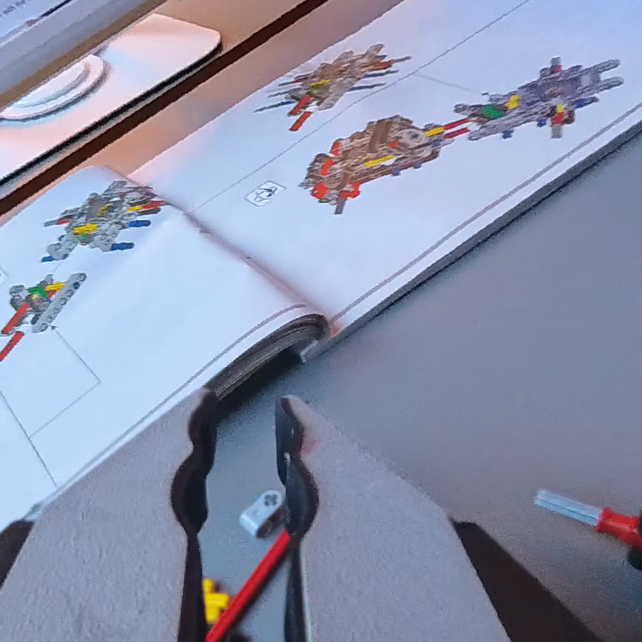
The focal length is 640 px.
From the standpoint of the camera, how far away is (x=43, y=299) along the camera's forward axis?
0.968ft

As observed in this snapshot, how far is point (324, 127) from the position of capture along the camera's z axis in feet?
1.190

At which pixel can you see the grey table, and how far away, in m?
(598, 326), 0.233 m

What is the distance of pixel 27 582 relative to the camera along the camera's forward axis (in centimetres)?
7.4

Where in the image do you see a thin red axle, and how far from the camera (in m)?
[249,588], 0.174 m

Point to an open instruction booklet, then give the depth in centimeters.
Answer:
[147, 276], 28.8 centimeters

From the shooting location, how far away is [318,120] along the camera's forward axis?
370mm

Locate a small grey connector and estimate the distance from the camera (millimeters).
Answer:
[262,515], 189 millimeters

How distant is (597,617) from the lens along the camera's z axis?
6.23 inches

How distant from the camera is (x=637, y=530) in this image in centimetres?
15.9

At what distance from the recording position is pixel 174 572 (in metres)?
0.078

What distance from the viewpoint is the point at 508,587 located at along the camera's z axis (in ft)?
0.266
